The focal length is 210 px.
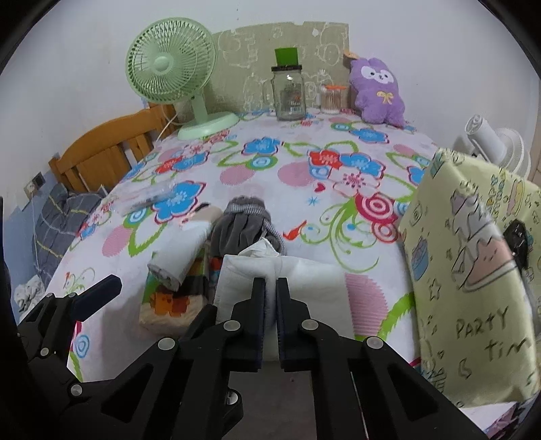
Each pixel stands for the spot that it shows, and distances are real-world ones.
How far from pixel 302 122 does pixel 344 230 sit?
1.163 feet

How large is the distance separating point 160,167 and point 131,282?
0.909ft

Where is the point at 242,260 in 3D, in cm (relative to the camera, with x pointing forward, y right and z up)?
(12.6, -1.6, -1.7)

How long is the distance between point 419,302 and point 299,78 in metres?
0.47

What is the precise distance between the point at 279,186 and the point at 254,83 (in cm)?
45.3

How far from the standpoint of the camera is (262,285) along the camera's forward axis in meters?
0.11

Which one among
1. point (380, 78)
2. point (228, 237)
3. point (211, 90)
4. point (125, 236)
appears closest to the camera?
point (228, 237)

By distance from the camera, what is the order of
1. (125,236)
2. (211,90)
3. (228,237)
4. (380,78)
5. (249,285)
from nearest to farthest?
(249,285) → (228,237) → (125,236) → (380,78) → (211,90)

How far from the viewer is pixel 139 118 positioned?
1.773 feet

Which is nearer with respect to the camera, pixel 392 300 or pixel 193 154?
pixel 392 300

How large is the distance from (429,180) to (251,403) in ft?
0.64

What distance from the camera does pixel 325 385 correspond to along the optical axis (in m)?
0.05

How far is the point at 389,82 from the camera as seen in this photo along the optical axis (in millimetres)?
354

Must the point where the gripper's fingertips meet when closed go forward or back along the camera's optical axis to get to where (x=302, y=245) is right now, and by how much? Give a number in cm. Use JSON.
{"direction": "forward", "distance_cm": 5.9}

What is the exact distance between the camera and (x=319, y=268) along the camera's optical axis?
0.14m

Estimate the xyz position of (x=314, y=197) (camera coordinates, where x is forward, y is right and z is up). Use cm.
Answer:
(23.5, 5.3, 4.0)

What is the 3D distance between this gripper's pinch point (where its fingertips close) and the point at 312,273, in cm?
2.9

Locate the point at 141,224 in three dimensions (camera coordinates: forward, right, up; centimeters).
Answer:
(24.7, -17.5, 1.0)

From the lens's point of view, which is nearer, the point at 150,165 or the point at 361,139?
the point at 361,139

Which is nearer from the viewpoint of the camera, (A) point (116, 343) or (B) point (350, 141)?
(A) point (116, 343)

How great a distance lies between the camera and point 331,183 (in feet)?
0.82

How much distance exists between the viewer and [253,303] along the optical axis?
0.307 feet

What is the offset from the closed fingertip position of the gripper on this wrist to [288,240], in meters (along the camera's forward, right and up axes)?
(0.066, 0.017, 0.028)

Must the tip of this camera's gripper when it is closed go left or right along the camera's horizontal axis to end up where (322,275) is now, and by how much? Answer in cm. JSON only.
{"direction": "right", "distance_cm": 3.4}

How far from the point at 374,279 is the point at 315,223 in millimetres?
81

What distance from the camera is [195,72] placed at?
1.042 ft

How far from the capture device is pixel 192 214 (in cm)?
23.8
